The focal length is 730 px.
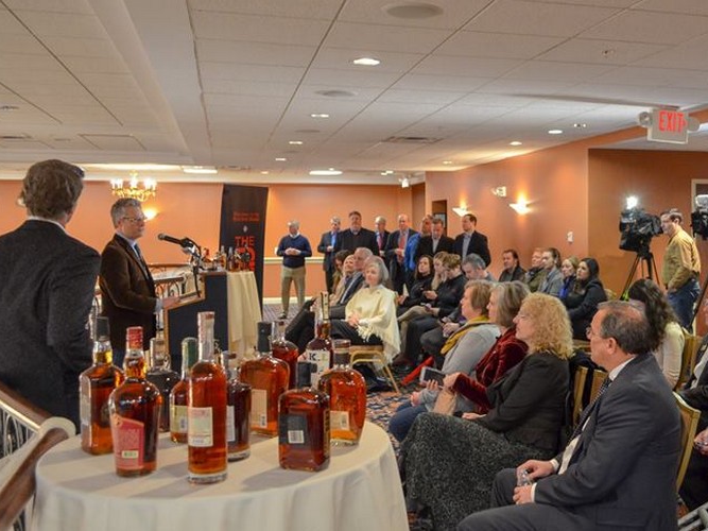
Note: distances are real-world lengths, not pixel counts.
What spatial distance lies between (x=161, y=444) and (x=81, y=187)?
1002 millimetres

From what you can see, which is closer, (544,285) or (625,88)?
(625,88)

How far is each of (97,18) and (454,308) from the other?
3930 mm

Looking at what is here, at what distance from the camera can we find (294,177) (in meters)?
15.8

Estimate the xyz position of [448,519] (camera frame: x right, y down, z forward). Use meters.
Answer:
(0.38, 1.03, 2.98)

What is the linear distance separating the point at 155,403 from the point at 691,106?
255 inches

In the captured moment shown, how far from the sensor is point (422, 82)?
555 centimetres

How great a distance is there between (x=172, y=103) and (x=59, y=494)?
221 inches

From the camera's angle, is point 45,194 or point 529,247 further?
point 529,247

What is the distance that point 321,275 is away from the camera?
16711 mm

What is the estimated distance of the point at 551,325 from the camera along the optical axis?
119 inches

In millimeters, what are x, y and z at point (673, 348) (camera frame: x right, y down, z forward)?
(1648, 430, 3772)

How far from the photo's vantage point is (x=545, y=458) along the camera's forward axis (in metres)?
2.94

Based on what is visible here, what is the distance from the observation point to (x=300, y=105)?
6.66m

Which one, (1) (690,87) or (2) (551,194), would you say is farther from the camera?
(2) (551,194)

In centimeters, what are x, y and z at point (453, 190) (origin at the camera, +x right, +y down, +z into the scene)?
(179, -135, 1319)

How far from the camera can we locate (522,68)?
5052mm

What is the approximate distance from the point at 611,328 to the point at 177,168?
12.6 meters

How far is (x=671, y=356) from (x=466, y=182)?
902 cm

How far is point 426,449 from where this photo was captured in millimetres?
3003

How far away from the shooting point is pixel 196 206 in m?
16.3

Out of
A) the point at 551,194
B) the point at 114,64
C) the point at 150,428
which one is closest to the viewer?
the point at 150,428

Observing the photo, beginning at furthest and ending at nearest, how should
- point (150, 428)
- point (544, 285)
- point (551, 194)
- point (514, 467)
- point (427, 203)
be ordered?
point (427, 203) → point (551, 194) → point (544, 285) → point (514, 467) → point (150, 428)
